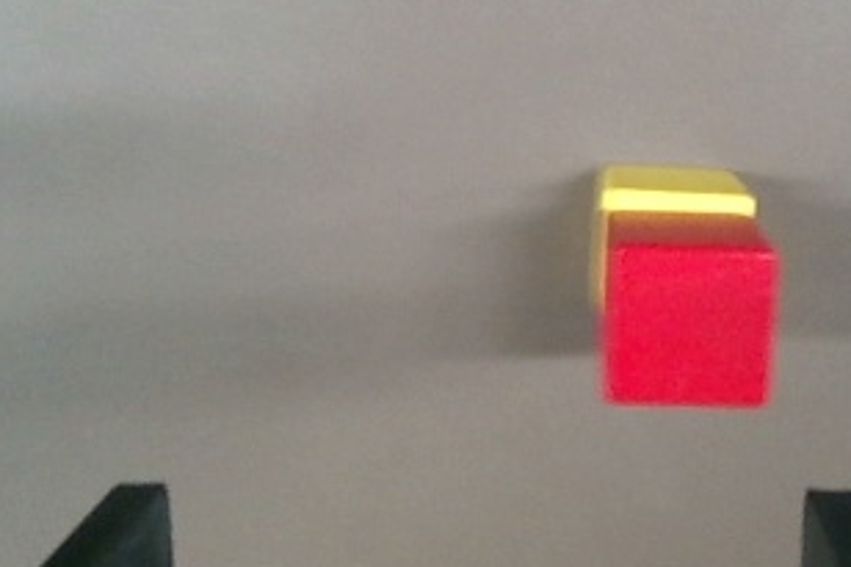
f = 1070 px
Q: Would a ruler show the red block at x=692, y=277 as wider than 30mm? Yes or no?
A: yes
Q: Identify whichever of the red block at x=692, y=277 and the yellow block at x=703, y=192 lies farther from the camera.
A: the yellow block
